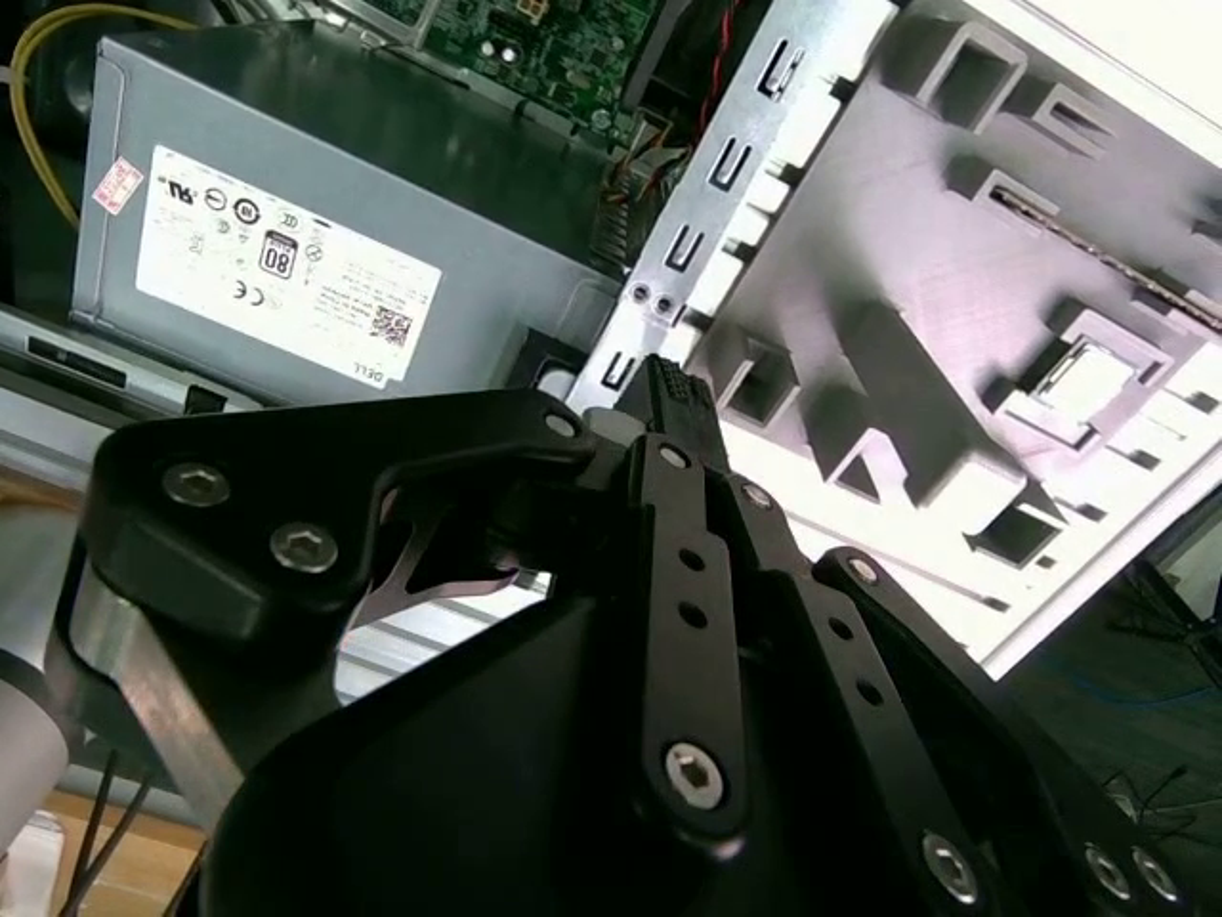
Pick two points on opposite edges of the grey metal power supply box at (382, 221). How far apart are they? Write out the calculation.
Real size ≈ 13.4 cm
Endpoints: (86, 190), (589, 243)
Size in the image = √((589 − 86)² + (243 − 190)²) = 506 px
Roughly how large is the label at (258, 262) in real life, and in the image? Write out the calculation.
Real size ≈ 7.7 cm
Endpoints: (146, 216), (420, 329)
Size in the image = √((420 − 146)² + (329 − 216)²) = 296 px
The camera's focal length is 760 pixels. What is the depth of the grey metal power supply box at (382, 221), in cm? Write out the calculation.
Depth = focal length × real size / size in the image = 760 × 13.4 / 506 = 20.1 cm
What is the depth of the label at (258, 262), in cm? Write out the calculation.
Depth = focal length × real size / size in the image = 760 × 7.7 / 296 = 19.8 cm
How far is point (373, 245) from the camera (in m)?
0.202
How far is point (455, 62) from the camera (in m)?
0.306
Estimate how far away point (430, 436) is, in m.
0.101
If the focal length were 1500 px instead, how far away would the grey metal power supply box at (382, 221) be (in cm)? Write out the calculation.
Depth = focal length × real size / size in the image = 1500 × 13.4 / 506 = 39.7 cm
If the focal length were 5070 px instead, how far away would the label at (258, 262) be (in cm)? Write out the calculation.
Depth = focal length × real size / size in the image = 5070 × 7.7 / 296 = 131.9 cm
